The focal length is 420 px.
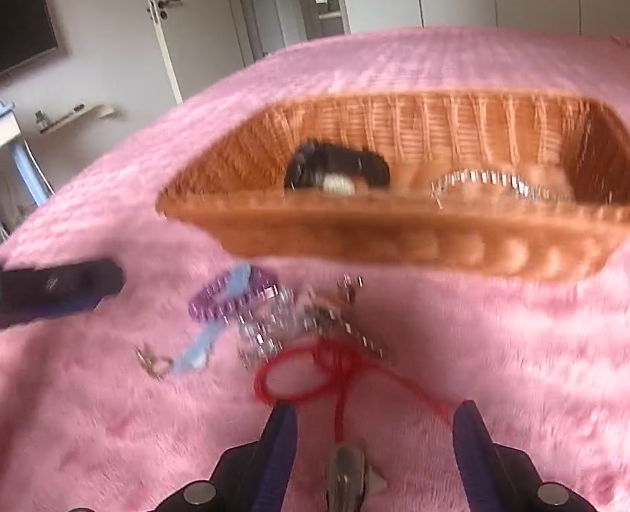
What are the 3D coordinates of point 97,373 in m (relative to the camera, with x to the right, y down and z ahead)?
(-0.133, 0.064, 0.223)

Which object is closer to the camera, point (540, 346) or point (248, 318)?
point (540, 346)

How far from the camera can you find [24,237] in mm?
475

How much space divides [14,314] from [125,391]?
87mm

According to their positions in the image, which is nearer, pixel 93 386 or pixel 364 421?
pixel 364 421

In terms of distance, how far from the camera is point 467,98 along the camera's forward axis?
309mm

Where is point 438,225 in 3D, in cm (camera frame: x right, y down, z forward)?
(5.7, -1.5, 19.3)

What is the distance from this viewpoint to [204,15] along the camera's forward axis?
2305 mm

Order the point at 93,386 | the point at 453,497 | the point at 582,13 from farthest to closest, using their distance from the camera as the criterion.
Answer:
the point at 582,13
the point at 93,386
the point at 453,497

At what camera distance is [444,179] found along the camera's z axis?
0.950 feet

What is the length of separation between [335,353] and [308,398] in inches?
1.08

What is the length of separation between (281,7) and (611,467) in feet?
13.649

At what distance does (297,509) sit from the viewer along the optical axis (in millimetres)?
137

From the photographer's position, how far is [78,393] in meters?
0.212

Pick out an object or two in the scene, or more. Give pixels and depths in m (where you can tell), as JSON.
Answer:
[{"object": "silvery chain", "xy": [512, 181]}, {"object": "wicker basket", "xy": [414, 240], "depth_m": 0.210}, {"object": "purple coil bracelet", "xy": [229, 295]}, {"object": "red string", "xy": [311, 377]}, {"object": "light blue clip", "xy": [208, 340], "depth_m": 0.222}]

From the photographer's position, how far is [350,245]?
9.23 inches

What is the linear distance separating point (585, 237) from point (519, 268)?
49mm

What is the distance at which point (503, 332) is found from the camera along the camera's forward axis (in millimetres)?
184
